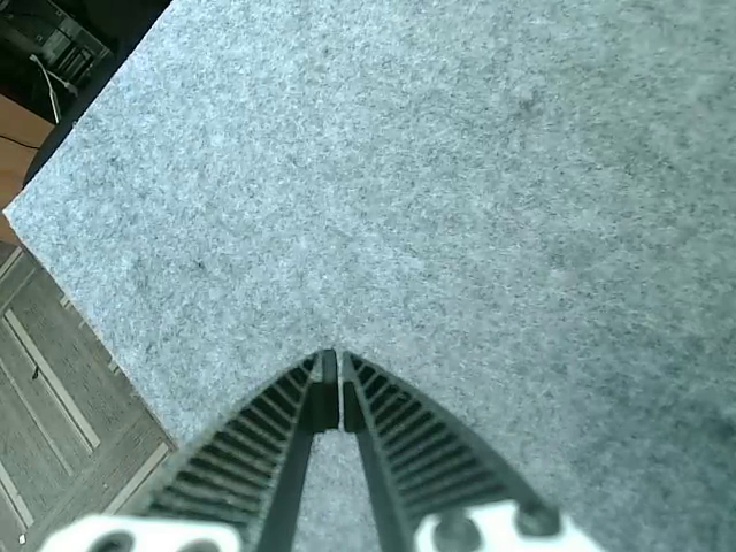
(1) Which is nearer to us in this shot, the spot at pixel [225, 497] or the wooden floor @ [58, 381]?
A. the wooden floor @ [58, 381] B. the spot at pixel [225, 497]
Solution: B.
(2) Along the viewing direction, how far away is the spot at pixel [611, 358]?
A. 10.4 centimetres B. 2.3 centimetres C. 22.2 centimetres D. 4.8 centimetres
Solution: C.
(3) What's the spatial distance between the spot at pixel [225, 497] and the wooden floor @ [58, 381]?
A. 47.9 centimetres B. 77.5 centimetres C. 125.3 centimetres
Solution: C.
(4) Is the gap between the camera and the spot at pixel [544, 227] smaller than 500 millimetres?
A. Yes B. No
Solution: A.
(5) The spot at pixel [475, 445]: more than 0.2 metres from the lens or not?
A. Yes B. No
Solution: B.
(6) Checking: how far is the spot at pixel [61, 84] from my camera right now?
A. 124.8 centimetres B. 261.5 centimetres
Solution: A.
